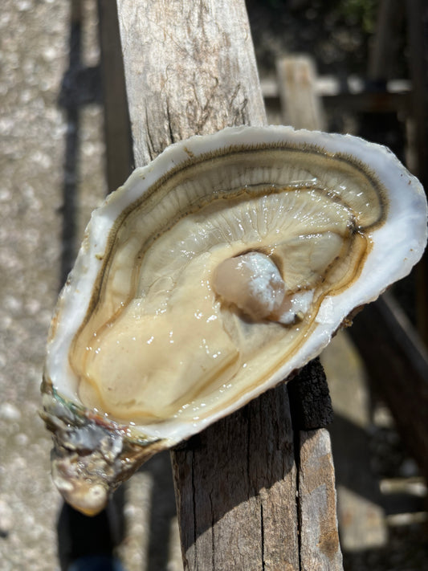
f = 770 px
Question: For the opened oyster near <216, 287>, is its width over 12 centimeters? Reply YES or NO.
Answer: NO

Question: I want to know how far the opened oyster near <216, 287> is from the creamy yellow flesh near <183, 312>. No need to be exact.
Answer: 1 centimeter

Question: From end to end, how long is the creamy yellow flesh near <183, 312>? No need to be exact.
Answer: 8 centimeters

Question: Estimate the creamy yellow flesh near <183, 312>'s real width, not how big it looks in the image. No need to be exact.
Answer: 5 centimeters

